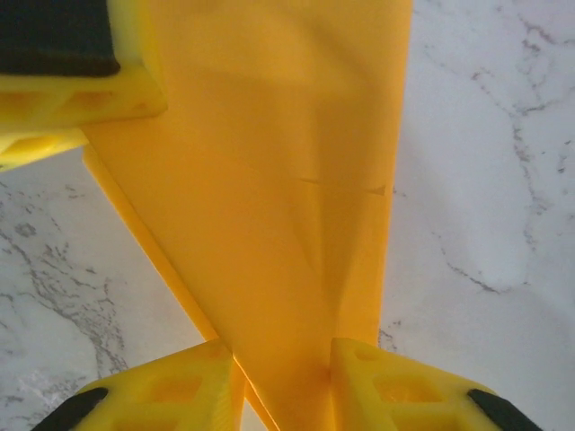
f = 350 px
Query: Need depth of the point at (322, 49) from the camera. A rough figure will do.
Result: 112 mm
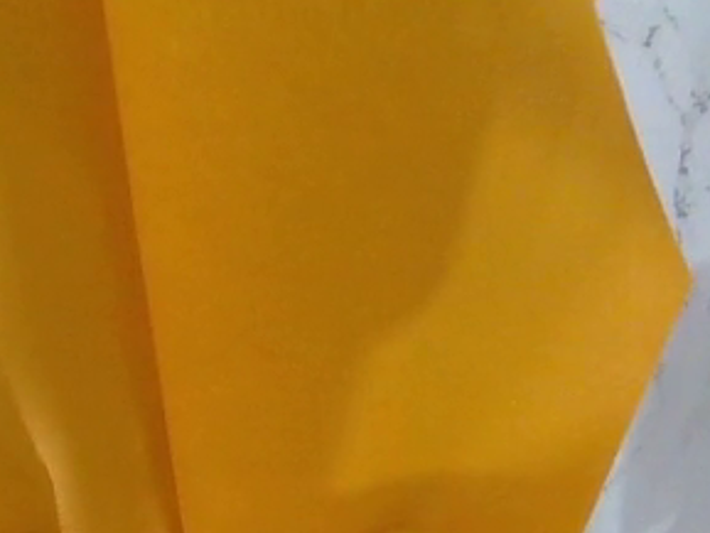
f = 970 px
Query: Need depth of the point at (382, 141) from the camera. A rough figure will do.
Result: 95 mm
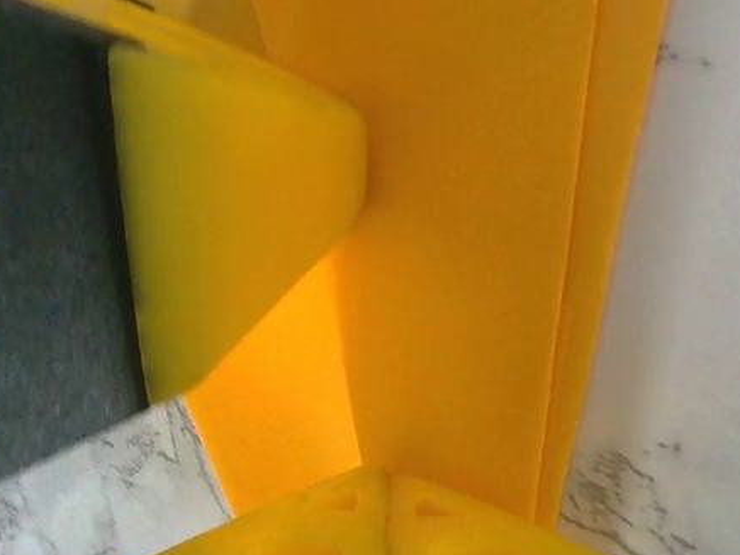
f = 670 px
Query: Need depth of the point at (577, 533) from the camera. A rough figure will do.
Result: 80 mm
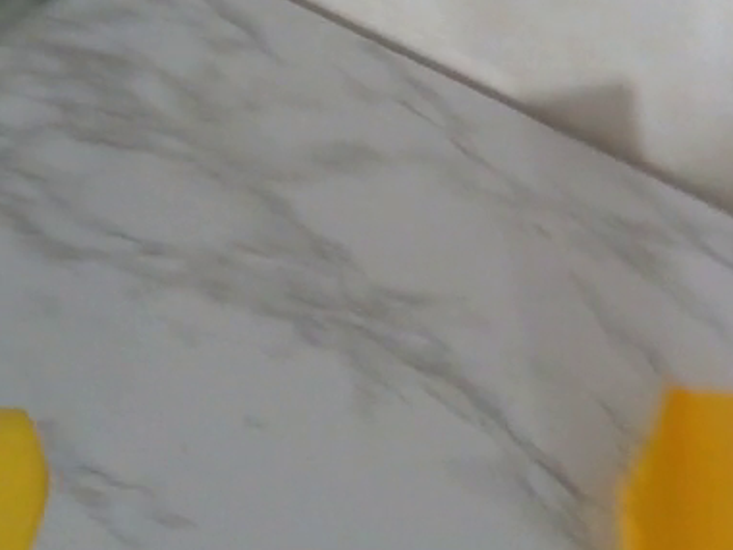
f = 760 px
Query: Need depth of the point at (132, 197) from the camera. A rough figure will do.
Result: 406 mm
